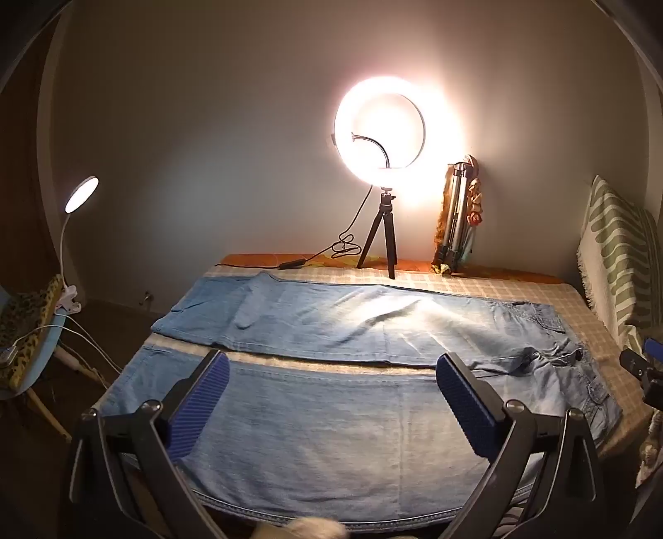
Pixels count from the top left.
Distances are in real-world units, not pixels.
Please give distance of the point at (415, 457) from the point at (390, 256). Answer: approx. 49.1 cm
i need the depth for the point at (467, 241) Answer: approx. 63.5 cm
dist the point at (202, 375) to the point at (123, 171)? Answer: approx. 104.1 cm
distance from camera to the point at (390, 256)? Answer: approx. 65.1 cm
Which is closer to where the photo was taken from, the point at (202, 375) or the point at (415, 457)? Answer: the point at (202, 375)
i need the depth for the point at (465, 100) Answer: approx. 48.7 cm
